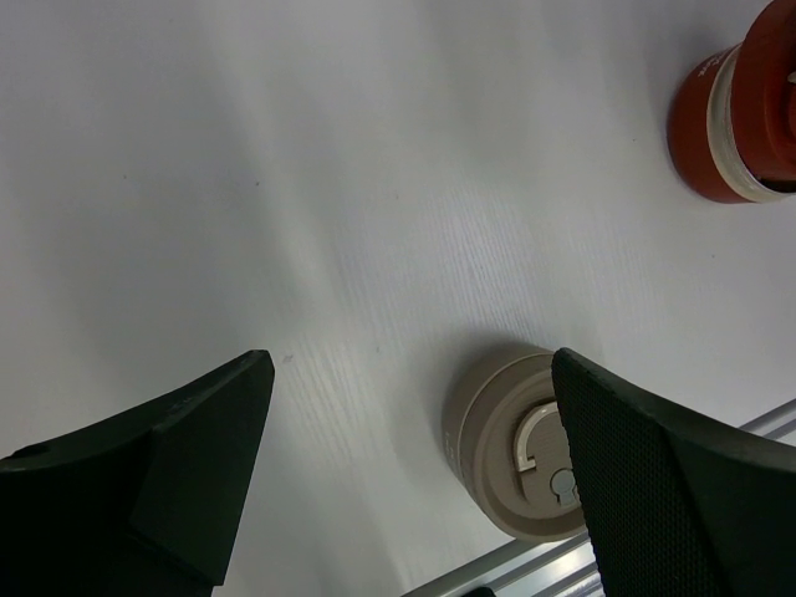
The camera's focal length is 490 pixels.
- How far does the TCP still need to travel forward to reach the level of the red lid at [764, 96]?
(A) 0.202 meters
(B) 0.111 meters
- (A)
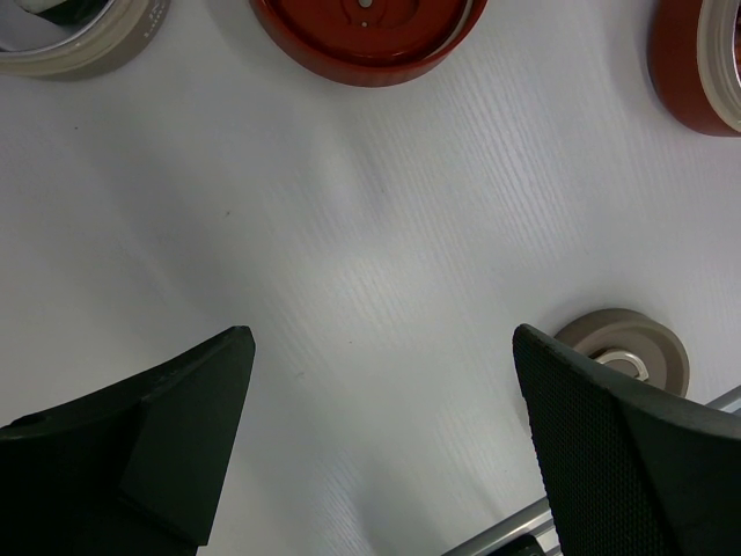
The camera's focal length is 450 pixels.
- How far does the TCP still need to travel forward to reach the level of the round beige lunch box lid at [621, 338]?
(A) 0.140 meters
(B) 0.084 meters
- (B)
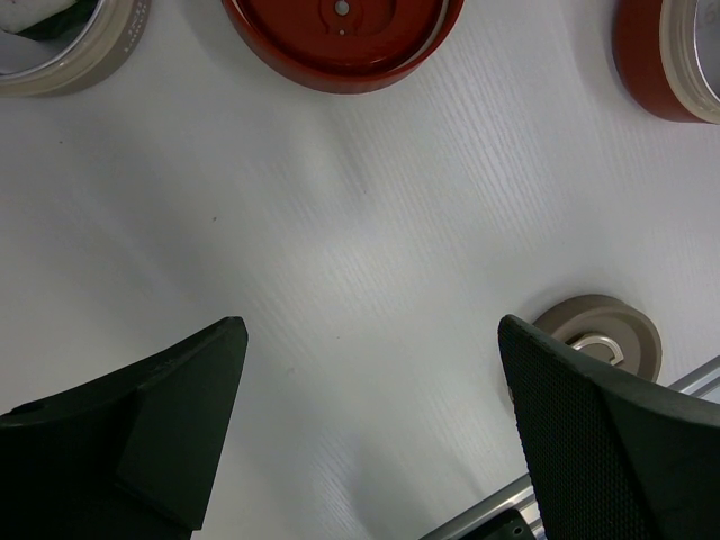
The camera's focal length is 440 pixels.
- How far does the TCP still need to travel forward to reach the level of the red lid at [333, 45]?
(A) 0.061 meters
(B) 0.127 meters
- (B)
